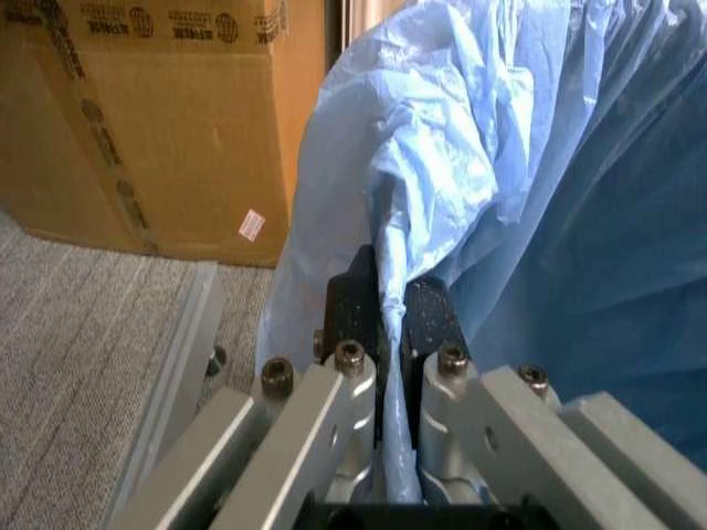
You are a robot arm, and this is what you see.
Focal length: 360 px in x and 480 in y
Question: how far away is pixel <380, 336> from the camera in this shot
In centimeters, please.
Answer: 10.0 cm

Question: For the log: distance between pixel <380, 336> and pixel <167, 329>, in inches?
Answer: 22.3 in

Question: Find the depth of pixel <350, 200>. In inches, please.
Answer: 5.2 in

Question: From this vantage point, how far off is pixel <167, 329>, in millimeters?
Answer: 575 mm

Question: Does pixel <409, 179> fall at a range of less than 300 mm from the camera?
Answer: yes

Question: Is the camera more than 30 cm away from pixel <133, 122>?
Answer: yes

